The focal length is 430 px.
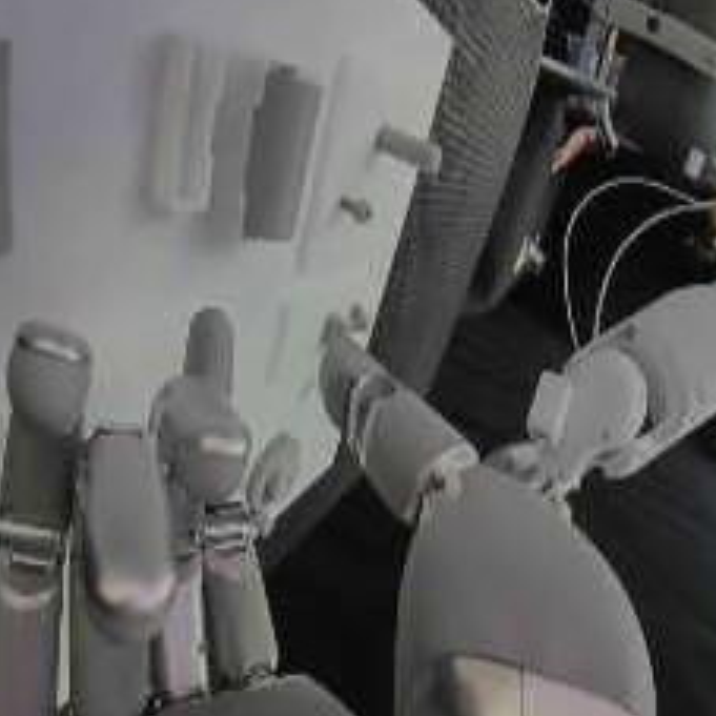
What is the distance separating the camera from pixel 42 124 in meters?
0.105

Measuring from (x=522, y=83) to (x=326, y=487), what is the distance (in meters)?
0.551

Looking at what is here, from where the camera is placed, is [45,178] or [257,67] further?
[257,67]

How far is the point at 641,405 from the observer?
351 mm

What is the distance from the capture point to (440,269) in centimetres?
57.1

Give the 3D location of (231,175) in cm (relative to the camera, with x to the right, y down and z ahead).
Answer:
(-5.7, -7.0, 18.8)

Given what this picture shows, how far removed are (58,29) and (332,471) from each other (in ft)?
1.565

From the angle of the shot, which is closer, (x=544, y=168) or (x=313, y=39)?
(x=313, y=39)

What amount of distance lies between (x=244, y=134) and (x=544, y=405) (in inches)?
12.94

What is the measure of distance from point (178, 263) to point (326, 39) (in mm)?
125

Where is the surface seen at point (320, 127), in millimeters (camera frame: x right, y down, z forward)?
(-18, -104, 227)

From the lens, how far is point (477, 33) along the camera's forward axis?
382 mm

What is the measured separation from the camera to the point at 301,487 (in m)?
0.437

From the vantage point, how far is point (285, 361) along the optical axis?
0.303m

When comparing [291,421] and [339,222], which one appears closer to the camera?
[339,222]

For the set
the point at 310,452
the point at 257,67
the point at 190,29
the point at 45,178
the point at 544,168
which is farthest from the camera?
the point at 544,168

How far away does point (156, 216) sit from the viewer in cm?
16.2

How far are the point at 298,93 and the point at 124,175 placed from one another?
74 mm

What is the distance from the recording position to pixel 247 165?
0.177 meters

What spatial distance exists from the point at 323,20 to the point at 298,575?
522 millimetres

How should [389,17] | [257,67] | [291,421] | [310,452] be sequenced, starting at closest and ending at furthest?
[257,67], [389,17], [291,421], [310,452]

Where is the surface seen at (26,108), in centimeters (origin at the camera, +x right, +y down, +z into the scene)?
(-9.9, -6.8, 9.9)

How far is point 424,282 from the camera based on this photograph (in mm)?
535
